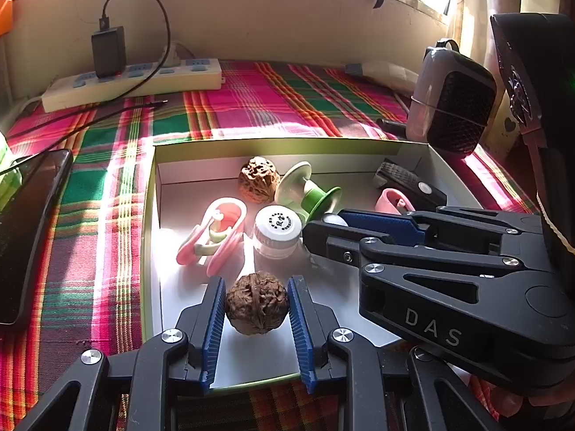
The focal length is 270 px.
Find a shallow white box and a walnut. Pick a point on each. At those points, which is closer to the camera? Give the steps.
Shallow white box: at (191, 174), depth ≈ 18.5 cm
Walnut: at (257, 305), depth ≈ 10.5 cm
Comparison: 10.5 < 18.5
Answer: walnut
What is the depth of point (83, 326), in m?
0.115
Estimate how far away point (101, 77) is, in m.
0.289
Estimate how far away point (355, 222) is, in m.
0.154
